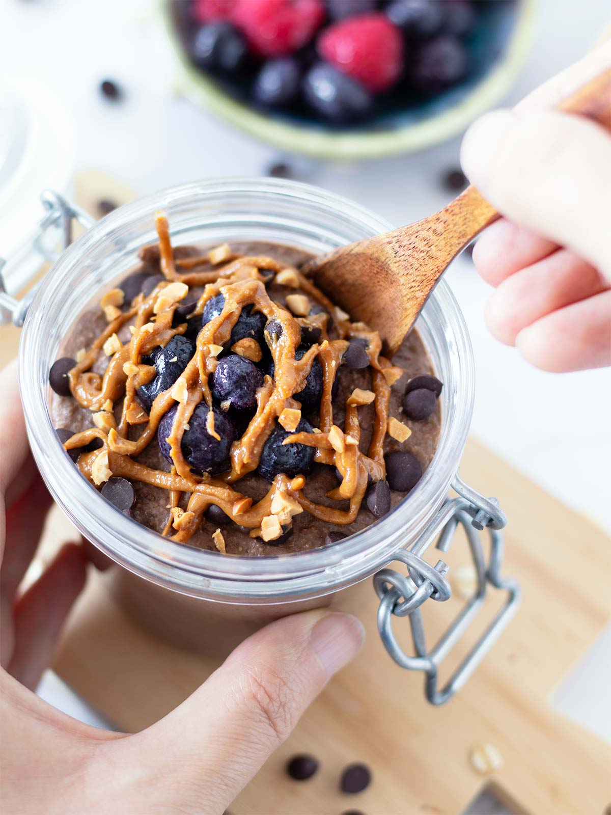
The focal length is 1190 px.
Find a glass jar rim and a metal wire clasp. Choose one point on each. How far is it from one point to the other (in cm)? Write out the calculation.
Glass jar rim: at (205, 562), depth ≈ 22.4 cm
Metal wire clasp: at (440, 589), depth ≈ 23.6 cm
Offset across the image ≈ 4.6 cm
Depth offset = 23.6 - 22.4 = 1.2 cm
Distance = √(offset across the image² + depth offset²) = √(4.6² + 1.2²) = 4.8 cm
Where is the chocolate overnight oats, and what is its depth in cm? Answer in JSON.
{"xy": [241, 402], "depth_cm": 23.1}
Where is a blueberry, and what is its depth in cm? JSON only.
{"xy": [200, 439], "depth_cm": 22.7}
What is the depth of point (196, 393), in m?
0.229
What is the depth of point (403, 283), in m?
0.248
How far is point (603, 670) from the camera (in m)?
0.343
